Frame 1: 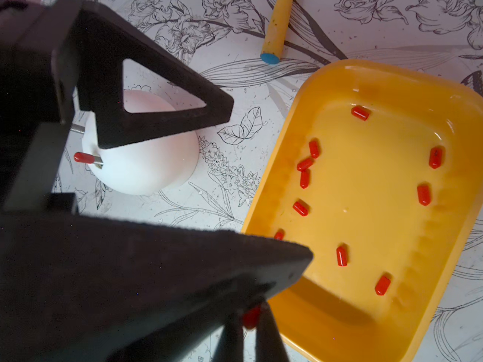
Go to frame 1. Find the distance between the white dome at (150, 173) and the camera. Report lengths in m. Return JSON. {"value_m": 0.279}
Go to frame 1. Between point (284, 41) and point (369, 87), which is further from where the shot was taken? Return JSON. {"value": "point (284, 41)"}
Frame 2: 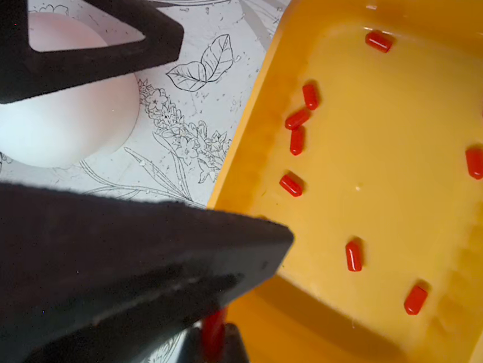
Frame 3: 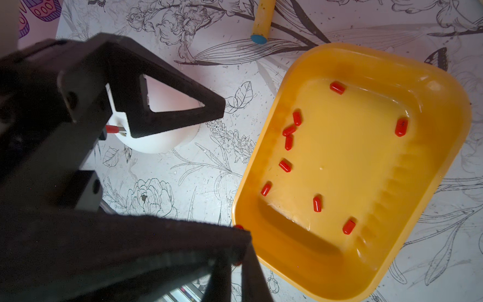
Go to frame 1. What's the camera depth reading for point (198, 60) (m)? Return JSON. {"value_m": 0.367}
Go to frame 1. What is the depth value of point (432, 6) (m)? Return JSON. {"value_m": 0.261}
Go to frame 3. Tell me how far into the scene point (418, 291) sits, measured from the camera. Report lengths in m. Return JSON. {"value_m": 0.233}
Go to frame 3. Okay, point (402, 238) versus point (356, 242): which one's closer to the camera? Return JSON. {"value": "point (402, 238)"}
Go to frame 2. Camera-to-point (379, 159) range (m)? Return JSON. {"value_m": 0.285}
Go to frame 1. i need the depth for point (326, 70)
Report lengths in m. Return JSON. {"value_m": 0.232}
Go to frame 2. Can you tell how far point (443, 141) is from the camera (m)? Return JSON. {"value_m": 0.273}
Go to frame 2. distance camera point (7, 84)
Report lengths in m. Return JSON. {"value_m": 0.136}
